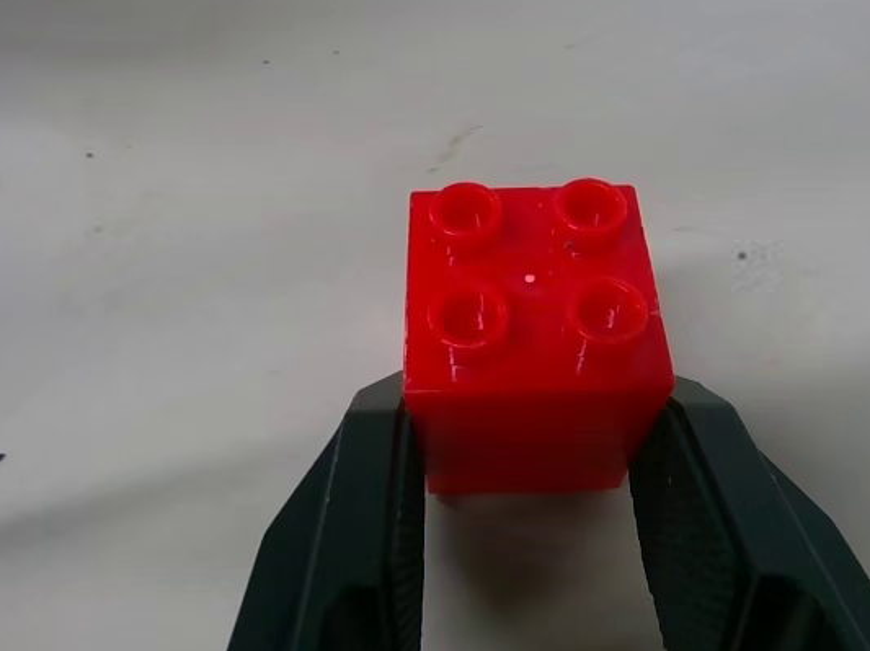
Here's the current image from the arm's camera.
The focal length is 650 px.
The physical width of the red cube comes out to 3.1 centimetres.
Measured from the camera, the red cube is 7.6 centimetres away.
